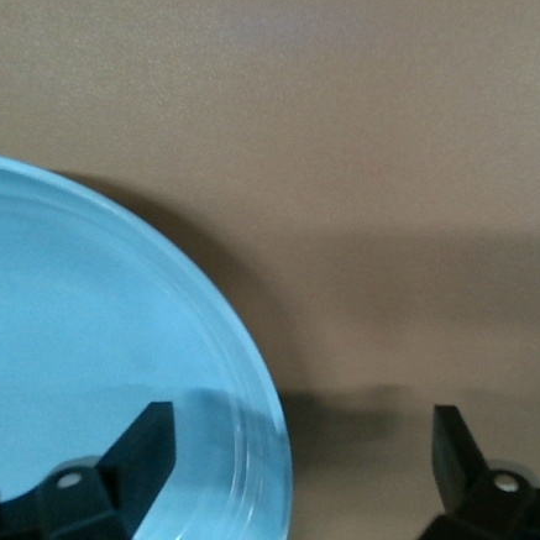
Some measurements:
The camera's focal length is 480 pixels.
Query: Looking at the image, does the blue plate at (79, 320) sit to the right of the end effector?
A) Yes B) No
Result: B) No
